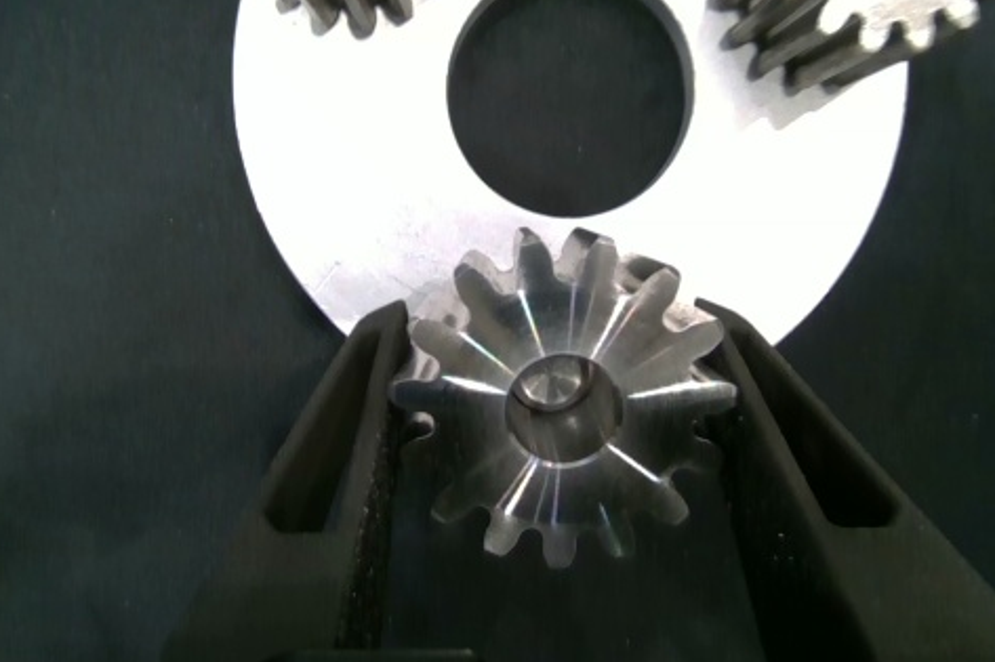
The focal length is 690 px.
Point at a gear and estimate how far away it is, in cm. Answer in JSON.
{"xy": [556, 381], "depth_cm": 10.2}
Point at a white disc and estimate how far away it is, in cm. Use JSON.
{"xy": [754, 213], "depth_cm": 14.1}
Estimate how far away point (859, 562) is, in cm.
7.1
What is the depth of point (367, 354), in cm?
10.6
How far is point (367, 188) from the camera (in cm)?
14.2
